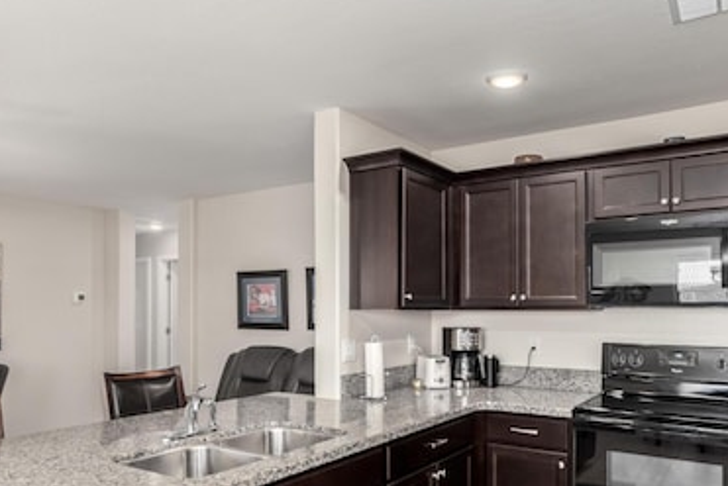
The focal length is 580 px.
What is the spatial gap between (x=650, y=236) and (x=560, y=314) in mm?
769

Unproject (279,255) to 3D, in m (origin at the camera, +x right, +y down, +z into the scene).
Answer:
(-0.74, 0.13, 5.23)

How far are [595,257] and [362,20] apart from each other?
5.47 feet

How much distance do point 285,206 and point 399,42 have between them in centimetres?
298

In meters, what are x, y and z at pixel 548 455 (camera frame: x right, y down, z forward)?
(0.90, 1.04, 2.70)

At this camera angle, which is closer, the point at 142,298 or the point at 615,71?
the point at 615,71

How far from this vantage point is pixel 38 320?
586 cm

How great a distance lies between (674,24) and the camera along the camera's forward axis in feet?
7.45

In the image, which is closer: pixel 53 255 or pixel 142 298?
pixel 53 255

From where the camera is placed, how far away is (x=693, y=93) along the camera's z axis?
2961mm

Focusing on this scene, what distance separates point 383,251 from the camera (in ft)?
10.1

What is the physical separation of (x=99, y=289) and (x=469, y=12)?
5.55m

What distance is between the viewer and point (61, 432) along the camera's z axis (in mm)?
2259

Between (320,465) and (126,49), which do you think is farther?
(126,49)

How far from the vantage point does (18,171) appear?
4786 millimetres

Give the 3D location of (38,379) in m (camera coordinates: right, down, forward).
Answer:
(-3.23, 1.37, 5.77)

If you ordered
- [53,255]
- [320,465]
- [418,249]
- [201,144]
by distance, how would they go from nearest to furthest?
[320,465] → [418,249] → [201,144] → [53,255]

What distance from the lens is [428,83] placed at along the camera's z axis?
2871 mm

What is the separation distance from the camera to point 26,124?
359 cm

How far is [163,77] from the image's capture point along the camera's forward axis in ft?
9.46

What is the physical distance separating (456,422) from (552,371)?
3.03 feet

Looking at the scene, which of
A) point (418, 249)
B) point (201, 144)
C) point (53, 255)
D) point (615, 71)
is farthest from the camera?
point (53, 255)

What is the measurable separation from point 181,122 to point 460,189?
1692mm
